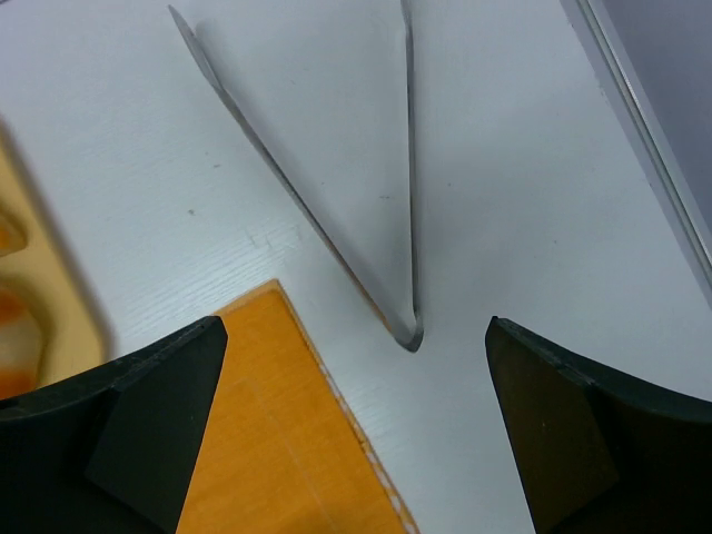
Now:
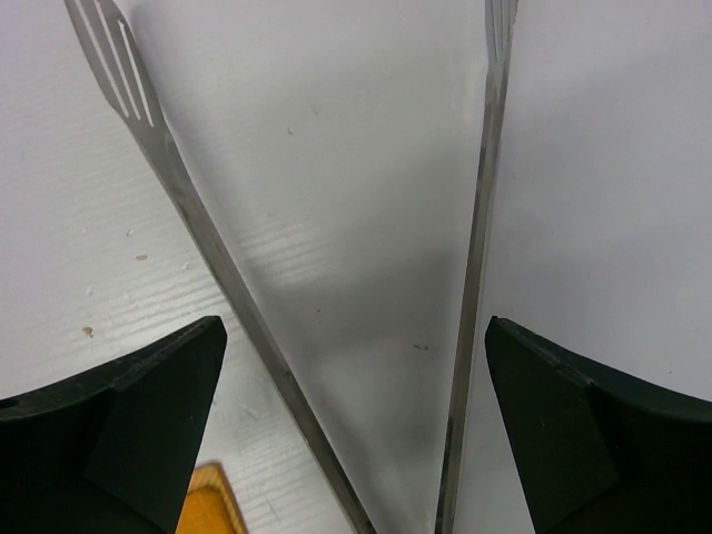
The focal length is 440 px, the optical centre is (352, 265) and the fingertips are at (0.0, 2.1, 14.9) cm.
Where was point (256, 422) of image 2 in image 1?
[296, 252]
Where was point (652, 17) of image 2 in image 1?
out of view
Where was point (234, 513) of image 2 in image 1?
[289, 305]
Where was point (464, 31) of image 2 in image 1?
[389, 13]
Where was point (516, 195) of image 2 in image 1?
[433, 99]
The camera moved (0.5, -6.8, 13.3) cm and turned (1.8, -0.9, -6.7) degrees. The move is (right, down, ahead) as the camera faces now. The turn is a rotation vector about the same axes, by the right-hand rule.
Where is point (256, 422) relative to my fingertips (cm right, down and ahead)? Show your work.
Same point in image 1: (296, 252)
Lens distortion: small
With the camera's turn undone = (296, 252) rotated by (-1.8, 0.9, 6.7) degrees = (304, 260)
Shift in y = 260 - 422 = -162 px
Pixels from centre = 260 - 265 = -5 px
Depth = (focal length * move down - pixels from centre * move ahead) / shift = (440 * (-6.8) - (-5) * 13.3) / (-162) = (-2992 - (-66.5)) / (-162) = -2925.5 / (-162) = 18.1 cm
Right of the camera = (x - centre x) * depth / focal length = (256 - 352) * 18.1 / 440 = -3.9 cm
Down from the camera = (y - centre y) * depth / focal length = (422 - 265) * 18.1 / 440 = 6.5 cm
From the fingertips = (right, down, depth) - fingertips = (-3.9, 6.5, 18.1) - (0.0, 2.1, 14.9) = (-3.9, 4.4, 3.2) cm
Between the fingers? no
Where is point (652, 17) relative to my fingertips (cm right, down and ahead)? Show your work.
Same point in image 1: out of view, so can't triangulate
Estimated depth ~ 18.4 cm
Right of the camera ~ 12.8 cm
Down from the camera ~ -10.5 cm
From the fingertips = (right, down, depth) - fingertips = (12.8, -10.5, 18.4) - (0.0, 2.1, 14.9) = (12.8, -12.6, 3.5) cm
Between the fingers? no
